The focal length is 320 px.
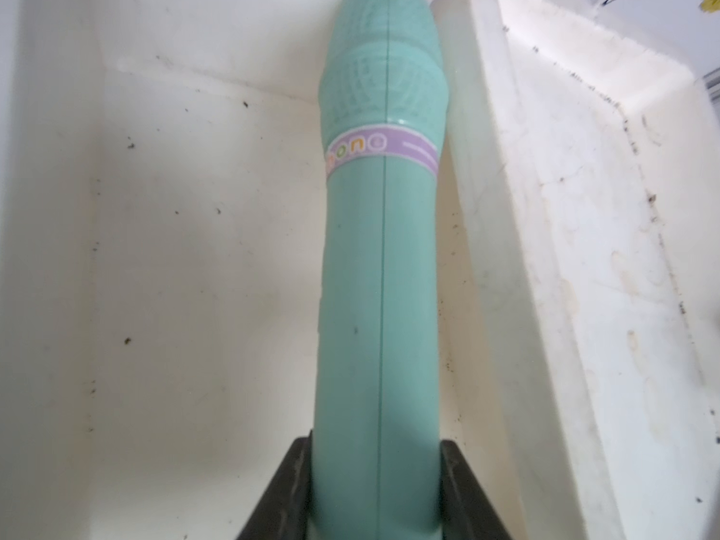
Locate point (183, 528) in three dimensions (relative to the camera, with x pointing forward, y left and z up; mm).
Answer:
(119, 64, -88)

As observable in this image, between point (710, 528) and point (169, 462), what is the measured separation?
232 mm

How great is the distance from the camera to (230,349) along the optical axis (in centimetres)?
14.1

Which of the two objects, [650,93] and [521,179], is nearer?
[521,179]

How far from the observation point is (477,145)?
4.28 inches

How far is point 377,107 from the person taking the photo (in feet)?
0.297

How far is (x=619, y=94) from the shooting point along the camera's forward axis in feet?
0.594

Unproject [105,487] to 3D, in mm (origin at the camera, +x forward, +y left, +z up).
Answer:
(112, 87, -69)

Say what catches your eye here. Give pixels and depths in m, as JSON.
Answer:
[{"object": "mint-green plastic toy microphone", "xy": [381, 277], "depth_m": 0.079}, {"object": "shallow white drawer", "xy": [183, 277], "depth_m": 0.140}]

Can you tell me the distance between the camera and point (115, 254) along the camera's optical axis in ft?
0.426

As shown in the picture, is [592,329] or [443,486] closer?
[443,486]

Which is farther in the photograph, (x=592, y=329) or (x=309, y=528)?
(x=592, y=329)

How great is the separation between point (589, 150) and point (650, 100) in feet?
0.226

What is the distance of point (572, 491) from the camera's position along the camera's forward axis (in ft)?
0.278

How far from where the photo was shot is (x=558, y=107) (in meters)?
0.150

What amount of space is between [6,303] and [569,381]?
136 millimetres

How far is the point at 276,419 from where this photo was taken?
5.63 inches

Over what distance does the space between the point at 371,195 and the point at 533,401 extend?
73mm
